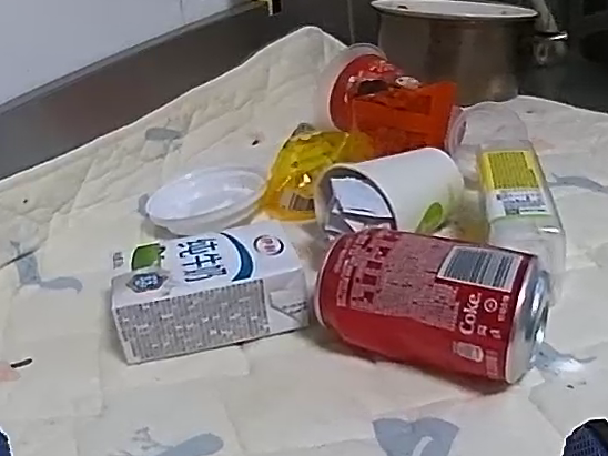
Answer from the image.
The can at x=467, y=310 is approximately 6 centimetres in width.
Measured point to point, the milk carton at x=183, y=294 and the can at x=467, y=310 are 15 centimetres apart.
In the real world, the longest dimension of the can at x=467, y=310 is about 12 centimetres.
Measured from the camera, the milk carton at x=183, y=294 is 37 centimetres away.
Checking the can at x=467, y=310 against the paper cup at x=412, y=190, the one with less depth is the can.
